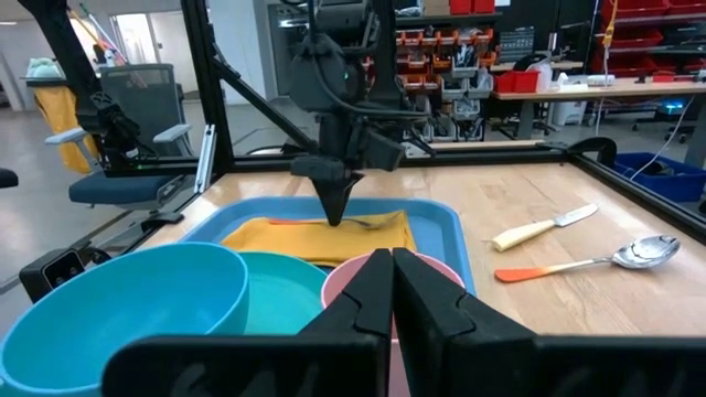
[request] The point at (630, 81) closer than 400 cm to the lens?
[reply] Yes.
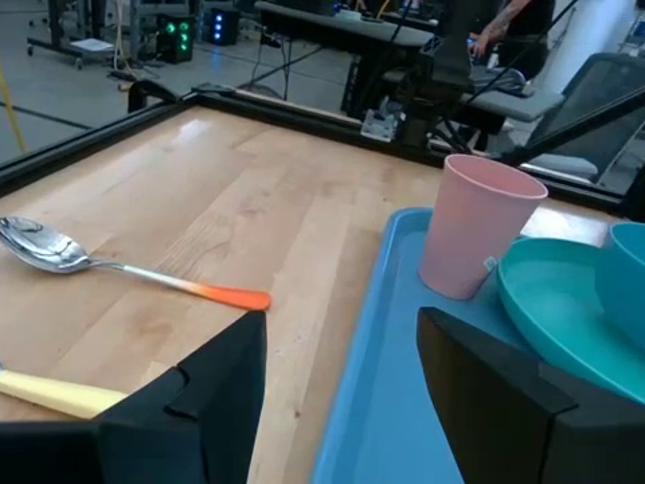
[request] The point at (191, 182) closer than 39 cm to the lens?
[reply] No.
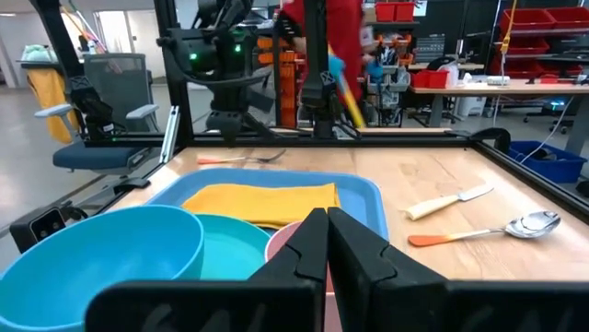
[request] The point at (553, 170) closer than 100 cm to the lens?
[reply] No.
